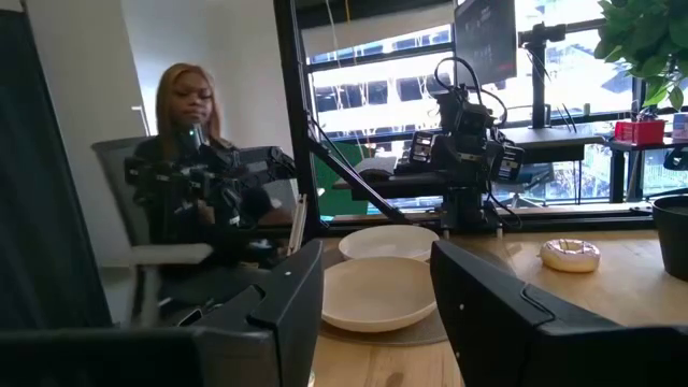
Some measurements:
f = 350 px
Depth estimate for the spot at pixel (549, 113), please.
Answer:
147.7 cm
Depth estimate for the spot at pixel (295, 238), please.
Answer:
75.6 cm
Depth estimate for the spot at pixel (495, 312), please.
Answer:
6.9 cm
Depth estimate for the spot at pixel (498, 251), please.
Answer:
64.4 cm
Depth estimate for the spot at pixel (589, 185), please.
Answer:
286.1 cm
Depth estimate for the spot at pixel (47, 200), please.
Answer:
177.2 cm
